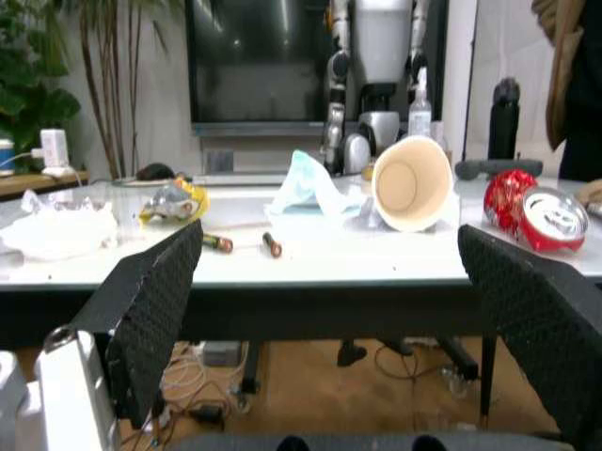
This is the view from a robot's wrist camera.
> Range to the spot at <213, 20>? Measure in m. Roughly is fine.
Looks like 2.30 m.
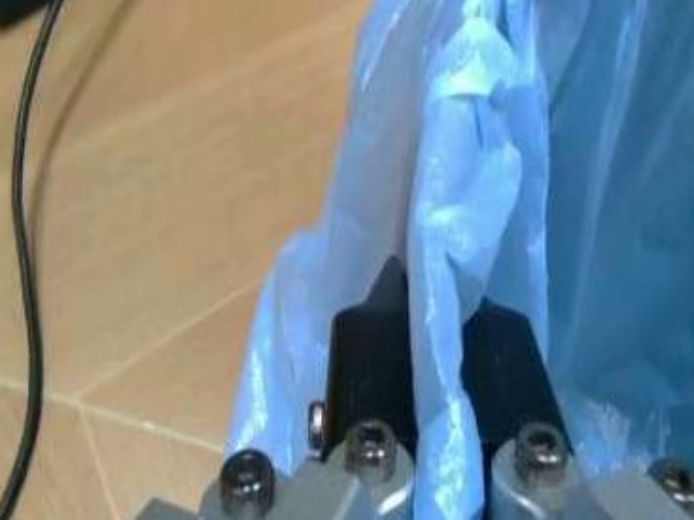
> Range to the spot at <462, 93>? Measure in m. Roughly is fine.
Looks like 0.11 m.
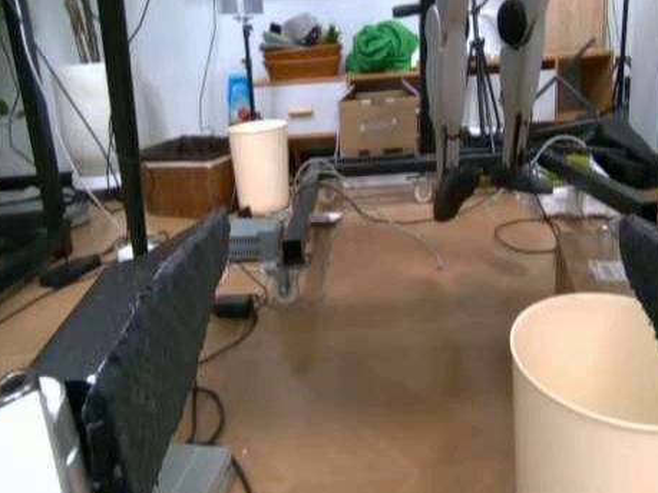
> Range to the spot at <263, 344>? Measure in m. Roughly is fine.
Looks like 1.12 m.
